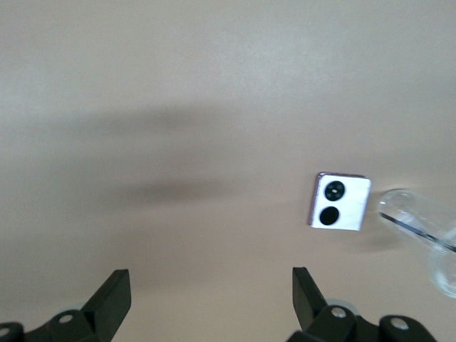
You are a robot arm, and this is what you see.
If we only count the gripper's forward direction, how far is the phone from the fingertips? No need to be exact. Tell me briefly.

Approximately 0.24 m.

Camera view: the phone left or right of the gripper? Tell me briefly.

Looks like right.

